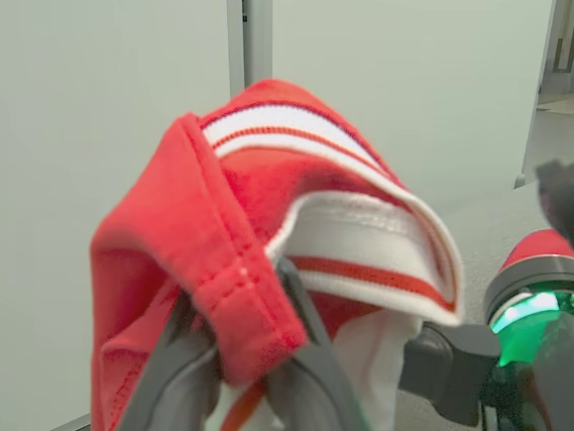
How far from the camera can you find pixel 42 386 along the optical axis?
0.665 metres

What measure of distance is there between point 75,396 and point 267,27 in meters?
0.648

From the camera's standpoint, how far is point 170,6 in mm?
663

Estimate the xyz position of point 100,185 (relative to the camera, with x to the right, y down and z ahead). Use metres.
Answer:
(-0.254, -0.043, 0.654)

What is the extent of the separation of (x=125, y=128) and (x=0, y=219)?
20.2cm

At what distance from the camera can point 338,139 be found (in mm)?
105

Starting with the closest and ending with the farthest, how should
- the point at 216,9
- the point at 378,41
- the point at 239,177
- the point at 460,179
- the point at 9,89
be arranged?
the point at 239,177 → the point at 9,89 → the point at 216,9 → the point at 378,41 → the point at 460,179

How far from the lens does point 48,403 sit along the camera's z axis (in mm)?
679

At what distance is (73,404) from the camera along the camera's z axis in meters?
0.708

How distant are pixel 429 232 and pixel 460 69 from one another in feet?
3.832

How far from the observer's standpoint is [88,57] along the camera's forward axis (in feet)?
1.973

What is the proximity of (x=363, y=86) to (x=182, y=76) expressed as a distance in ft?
1.331

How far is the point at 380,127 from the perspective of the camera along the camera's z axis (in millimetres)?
1039

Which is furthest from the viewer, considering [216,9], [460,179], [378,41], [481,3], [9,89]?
[460,179]

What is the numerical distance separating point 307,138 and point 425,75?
3.510 feet

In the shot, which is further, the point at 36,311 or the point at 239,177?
the point at 36,311

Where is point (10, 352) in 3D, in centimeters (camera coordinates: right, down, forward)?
(-37.4, 18.6, 62.0)

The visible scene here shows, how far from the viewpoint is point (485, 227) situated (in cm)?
69.7

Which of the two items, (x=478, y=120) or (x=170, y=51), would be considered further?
(x=478, y=120)

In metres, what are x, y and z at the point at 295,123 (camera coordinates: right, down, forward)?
(0.002, -0.019, 0.102)

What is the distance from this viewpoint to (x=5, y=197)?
1.875 ft

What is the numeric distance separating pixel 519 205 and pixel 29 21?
0.715m

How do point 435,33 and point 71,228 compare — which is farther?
point 435,33
